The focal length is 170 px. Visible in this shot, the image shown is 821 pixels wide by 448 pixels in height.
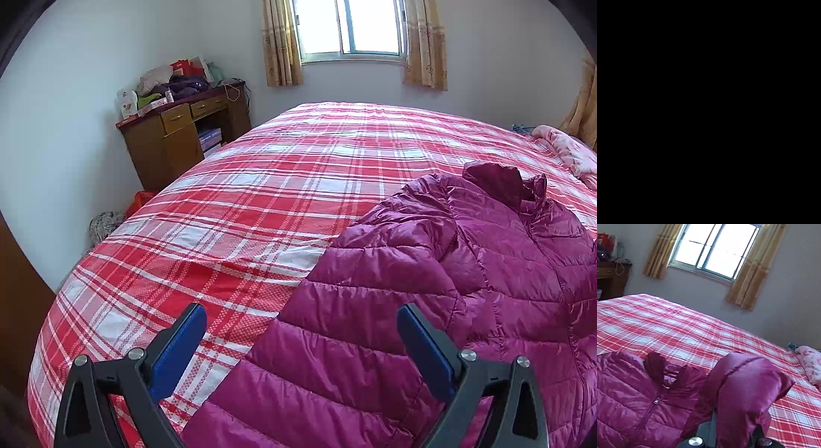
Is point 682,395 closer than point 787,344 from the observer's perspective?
Yes

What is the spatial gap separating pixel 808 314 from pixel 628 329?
191.6cm

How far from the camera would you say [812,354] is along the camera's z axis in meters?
0.883

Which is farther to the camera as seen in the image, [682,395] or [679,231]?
[679,231]

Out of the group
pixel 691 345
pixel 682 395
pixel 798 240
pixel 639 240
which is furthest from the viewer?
pixel 639 240

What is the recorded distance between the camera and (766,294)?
183.4 cm

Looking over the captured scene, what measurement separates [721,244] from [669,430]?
2.123m

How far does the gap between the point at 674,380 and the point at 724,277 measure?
1806mm

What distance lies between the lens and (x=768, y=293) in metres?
1.829

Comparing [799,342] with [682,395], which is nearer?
[682,395]

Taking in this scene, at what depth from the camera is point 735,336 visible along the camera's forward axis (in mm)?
1015

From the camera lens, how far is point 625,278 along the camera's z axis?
201.2 centimetres

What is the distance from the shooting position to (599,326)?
54.9cm

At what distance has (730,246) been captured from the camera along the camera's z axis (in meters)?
1.877

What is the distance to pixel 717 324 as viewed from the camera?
44.64 inches

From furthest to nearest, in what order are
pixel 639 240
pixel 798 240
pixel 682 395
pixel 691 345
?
pixel 639 240 > pixel 798 240 > pixel 691 345 > pixel 682 395

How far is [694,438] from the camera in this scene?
74 mm

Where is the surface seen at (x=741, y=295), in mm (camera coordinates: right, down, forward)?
(350, -465, 1801)

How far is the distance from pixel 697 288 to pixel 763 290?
2.551 feet

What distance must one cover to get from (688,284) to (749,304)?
78.6cm

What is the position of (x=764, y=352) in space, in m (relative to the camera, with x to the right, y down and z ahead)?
(0.330, 0.093, 0.946)

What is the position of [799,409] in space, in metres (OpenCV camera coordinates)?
(0.314, 0.245, 0.476)

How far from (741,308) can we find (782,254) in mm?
844
